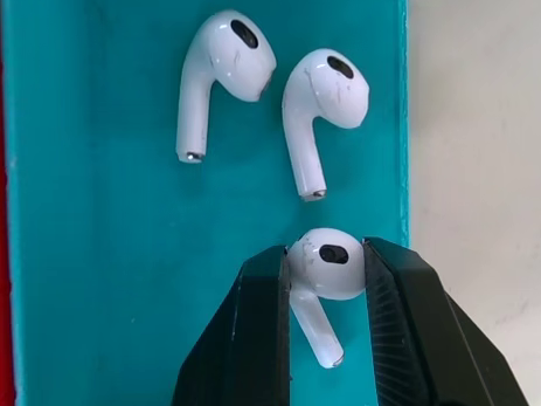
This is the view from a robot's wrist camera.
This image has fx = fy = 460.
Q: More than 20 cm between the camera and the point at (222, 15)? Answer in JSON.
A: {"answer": false}
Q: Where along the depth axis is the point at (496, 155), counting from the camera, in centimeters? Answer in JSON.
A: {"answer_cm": 13.1}
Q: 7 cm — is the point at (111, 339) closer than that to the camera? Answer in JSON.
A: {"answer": false}
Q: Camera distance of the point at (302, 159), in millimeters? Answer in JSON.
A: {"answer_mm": 114}
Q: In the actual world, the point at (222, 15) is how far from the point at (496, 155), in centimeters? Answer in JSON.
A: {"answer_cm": 8.5}
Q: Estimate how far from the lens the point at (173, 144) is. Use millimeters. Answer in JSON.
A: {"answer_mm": 115}
